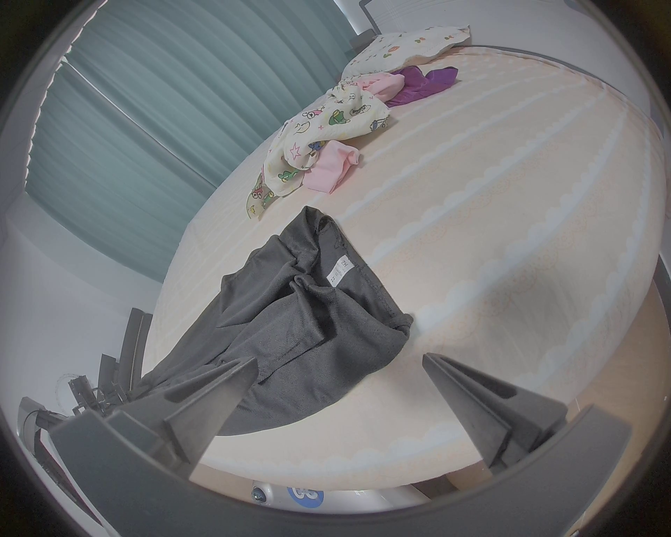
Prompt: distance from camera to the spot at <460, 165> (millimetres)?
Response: Roughly 161 millimetres from the viewpoint.

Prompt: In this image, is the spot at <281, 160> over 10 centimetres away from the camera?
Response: yes

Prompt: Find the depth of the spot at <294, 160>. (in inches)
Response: Roughly 10.6 inches.

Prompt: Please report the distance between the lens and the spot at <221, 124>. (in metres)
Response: That's 1.012 metres.

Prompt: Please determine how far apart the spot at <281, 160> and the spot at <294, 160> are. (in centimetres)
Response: Close to 3.2 centimetres.

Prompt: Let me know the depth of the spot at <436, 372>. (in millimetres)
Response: 75 millimetres.

